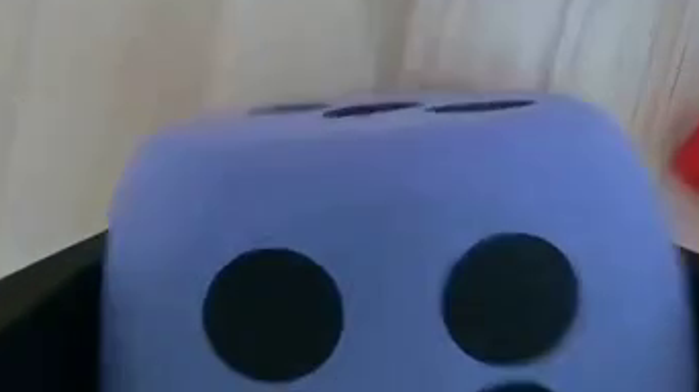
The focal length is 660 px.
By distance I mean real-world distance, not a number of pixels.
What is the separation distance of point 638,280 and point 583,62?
8.6 centimetres

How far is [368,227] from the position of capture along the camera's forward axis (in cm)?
7.8

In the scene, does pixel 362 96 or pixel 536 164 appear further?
pixel 362 96

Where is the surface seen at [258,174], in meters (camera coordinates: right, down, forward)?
(-0.011, -0.003, 0.078)

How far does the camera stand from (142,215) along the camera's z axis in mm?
80

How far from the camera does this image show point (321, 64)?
0.15 metres

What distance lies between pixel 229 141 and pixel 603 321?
49mm

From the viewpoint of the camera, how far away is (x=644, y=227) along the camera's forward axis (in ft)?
0.27

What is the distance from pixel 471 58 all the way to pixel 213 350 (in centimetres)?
10.0

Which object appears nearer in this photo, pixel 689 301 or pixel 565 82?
pixel 689 301

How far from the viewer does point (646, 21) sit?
0.15m

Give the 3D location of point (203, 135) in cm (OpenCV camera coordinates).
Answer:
(-1.8, -0.8, 8.2)

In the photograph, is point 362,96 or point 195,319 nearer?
point 195,319

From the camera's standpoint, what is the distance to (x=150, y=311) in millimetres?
78

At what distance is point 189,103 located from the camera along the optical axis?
0.15 m

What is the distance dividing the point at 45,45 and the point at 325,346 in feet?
0.36

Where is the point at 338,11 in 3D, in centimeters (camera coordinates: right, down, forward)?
(-0.3, -4.2, 14.9)

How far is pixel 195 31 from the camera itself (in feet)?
0.49

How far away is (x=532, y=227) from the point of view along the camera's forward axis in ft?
0.26

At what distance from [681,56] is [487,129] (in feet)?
0.32

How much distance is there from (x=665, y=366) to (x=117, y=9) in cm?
12.8
